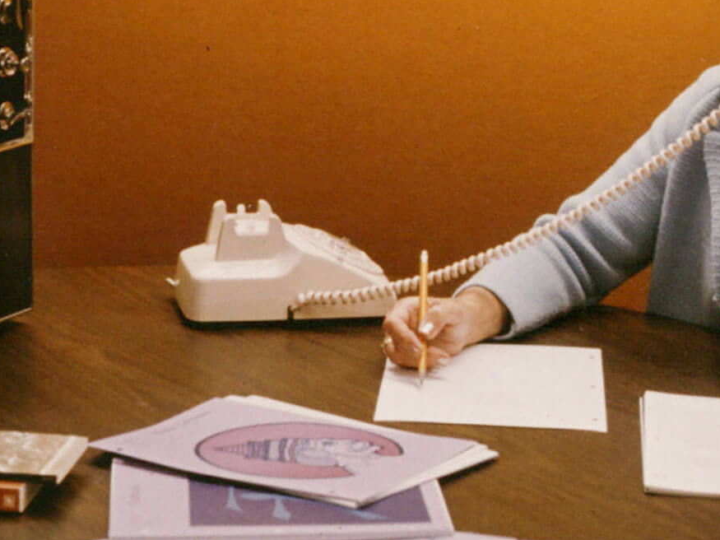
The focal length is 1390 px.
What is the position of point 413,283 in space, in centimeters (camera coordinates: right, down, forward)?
(7, 2, 175)

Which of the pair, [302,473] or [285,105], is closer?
[302,473]

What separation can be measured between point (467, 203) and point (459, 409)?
1181mm

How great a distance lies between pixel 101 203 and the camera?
8.50 ft

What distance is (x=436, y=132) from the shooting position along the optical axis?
8.41ft

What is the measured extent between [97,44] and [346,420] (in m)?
1.32

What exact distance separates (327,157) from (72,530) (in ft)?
4.94

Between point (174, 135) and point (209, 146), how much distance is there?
0.22 feet

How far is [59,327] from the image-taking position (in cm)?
163

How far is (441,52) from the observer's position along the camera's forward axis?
2516 mm

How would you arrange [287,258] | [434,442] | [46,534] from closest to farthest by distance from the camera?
[46,534]
[434,442]
[287,258]

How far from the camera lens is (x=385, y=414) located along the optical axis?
143cm

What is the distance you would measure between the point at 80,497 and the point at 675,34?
162 cm

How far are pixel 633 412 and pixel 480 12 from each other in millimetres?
1190

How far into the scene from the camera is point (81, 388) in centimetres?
145

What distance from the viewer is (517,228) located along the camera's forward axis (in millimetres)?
2607

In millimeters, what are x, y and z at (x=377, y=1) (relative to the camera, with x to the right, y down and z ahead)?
(31, -482, 2486)

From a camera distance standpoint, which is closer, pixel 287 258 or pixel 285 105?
pixel 287 258

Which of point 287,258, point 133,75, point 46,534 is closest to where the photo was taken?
point 46,534

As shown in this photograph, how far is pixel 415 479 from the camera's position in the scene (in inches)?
48.8

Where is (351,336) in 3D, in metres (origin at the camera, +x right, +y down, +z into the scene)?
(-0.01, 0.08, 1.67)

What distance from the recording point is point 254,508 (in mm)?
1175

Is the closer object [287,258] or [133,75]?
[287,258]
